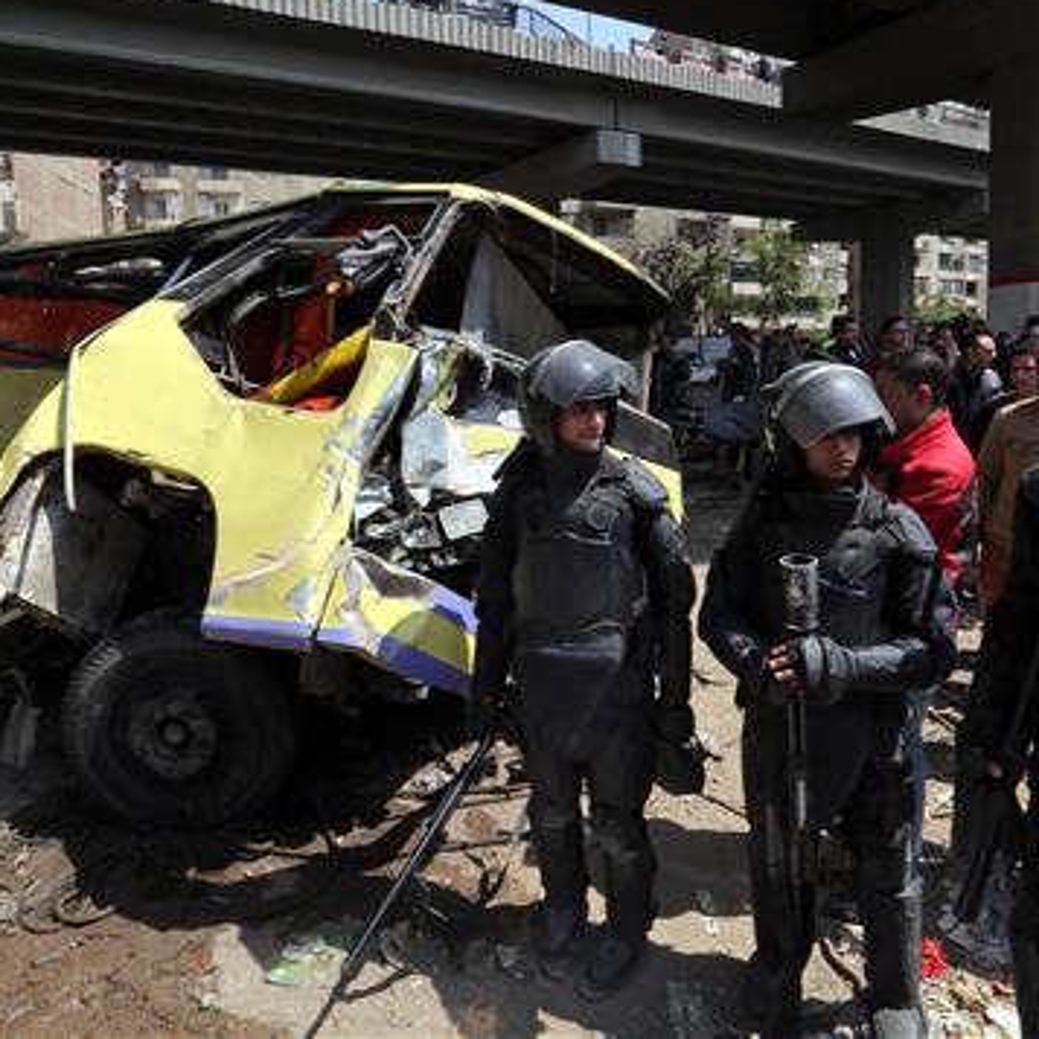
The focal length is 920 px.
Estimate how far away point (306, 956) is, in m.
2.697
